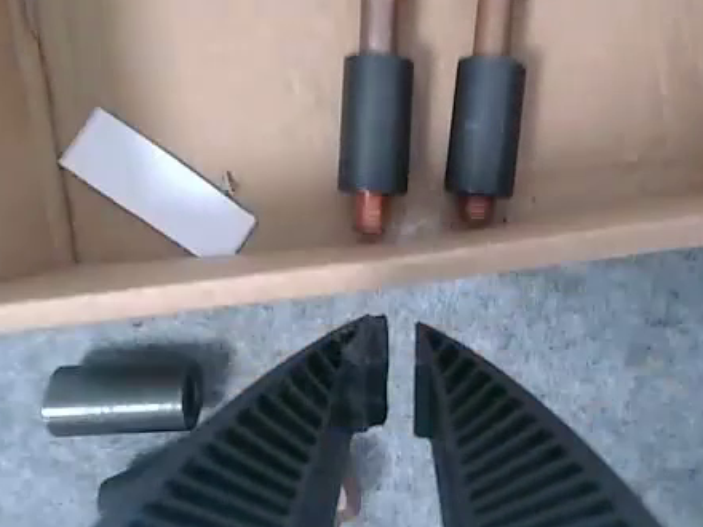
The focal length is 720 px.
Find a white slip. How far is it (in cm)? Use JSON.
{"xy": [157, 182], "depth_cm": 19.0}
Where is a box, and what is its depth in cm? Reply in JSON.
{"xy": [400, 267], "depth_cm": 12.9}
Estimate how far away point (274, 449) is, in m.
0.095
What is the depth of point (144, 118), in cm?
19.1
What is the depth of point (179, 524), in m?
0.083
